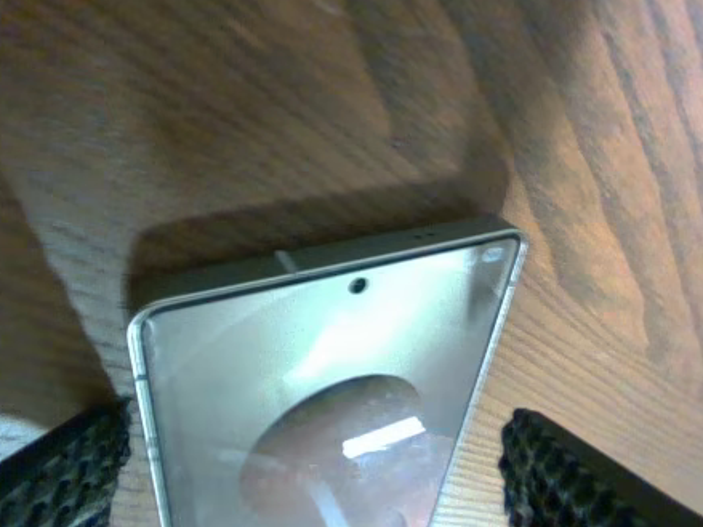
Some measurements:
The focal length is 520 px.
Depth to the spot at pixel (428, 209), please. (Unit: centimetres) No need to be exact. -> 11 cm.
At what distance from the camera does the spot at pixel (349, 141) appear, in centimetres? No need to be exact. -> 9 cm.
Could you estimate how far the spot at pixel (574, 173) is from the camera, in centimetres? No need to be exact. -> 13 cm.
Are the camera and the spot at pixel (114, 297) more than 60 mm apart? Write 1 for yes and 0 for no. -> 1
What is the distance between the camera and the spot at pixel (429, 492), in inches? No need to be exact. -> 6 in.
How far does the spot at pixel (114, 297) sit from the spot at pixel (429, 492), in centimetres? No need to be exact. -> 11 cm.
